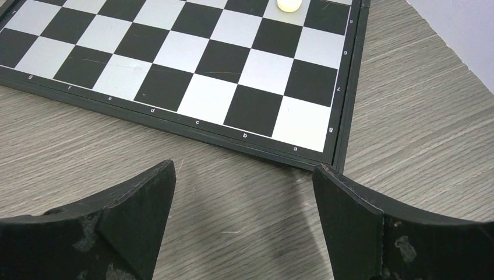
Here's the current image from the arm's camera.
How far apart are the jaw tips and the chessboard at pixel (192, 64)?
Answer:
Estimated at 0.10 m.
